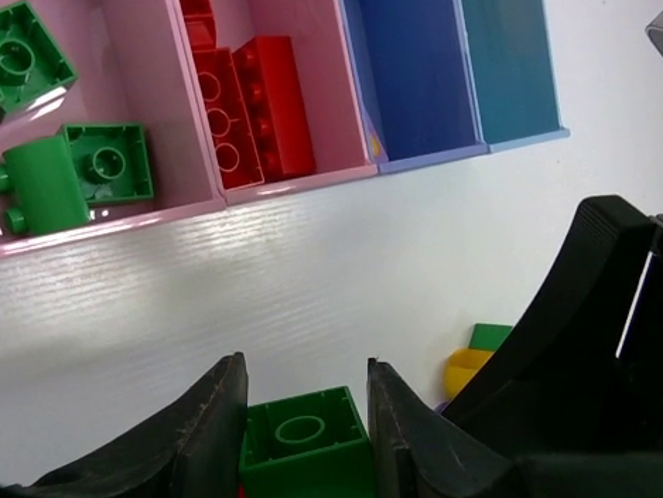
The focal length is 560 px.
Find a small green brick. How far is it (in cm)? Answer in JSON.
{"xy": [109, 153], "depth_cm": 22.9}
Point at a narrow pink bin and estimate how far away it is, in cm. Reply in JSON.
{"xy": [109, 12], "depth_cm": 23.4}
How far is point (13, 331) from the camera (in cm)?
22.9
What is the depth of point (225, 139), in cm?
26.3
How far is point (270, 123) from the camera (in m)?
0.260
